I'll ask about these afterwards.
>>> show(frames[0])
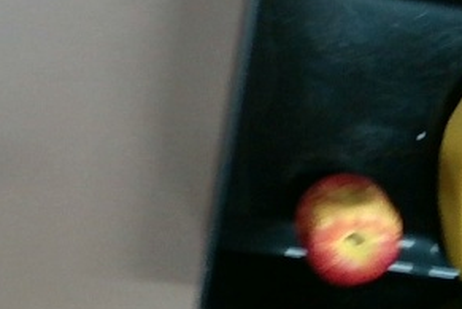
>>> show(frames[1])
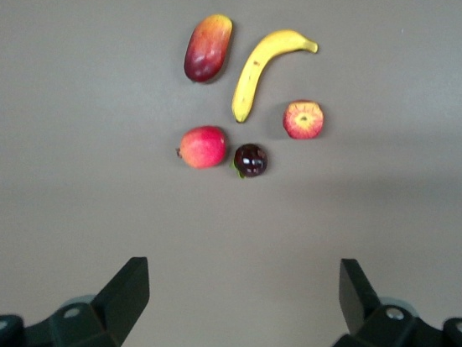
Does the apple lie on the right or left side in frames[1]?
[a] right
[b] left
[a] right
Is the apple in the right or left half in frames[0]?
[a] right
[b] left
[a] right
